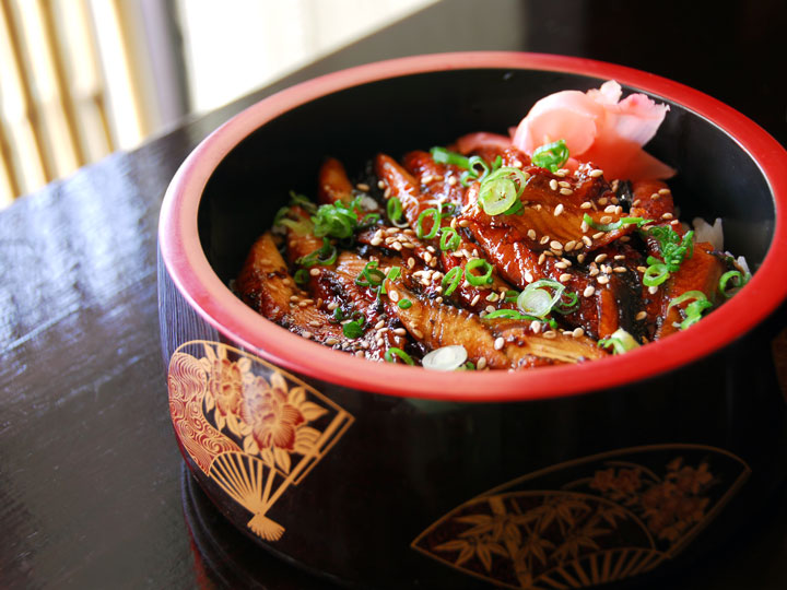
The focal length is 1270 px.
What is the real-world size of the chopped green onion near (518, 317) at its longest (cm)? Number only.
2.1
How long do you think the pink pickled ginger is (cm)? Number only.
5.4
